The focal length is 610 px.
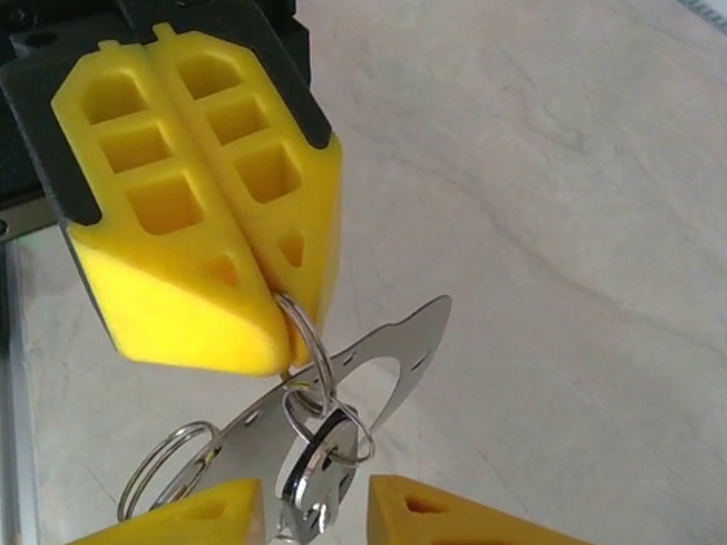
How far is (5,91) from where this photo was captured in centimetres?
9.8

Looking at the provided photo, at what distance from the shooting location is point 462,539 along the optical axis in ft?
0.235

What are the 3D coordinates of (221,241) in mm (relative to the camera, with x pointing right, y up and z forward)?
(-23, 5, 95)

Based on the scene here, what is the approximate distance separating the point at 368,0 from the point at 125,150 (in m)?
0.639

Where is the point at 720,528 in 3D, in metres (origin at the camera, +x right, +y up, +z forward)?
(0.196, -0.142, 0.349)

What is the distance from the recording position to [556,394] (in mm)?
393

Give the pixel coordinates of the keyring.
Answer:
[301, 351]

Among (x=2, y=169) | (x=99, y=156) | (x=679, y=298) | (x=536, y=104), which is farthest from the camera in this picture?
(x=536, y=104)

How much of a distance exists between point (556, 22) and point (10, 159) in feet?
2.126

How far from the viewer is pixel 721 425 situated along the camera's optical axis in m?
0.388

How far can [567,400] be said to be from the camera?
0.391 m

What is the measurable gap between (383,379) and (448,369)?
4.3 cm

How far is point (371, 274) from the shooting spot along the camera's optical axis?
1.452ft

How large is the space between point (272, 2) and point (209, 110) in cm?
5.9

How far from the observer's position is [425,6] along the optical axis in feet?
2.192

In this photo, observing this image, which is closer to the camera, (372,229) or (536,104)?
(372,229)

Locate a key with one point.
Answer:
(317, 474)

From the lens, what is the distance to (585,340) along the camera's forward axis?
42.0cm

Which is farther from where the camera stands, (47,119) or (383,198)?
(383,198)
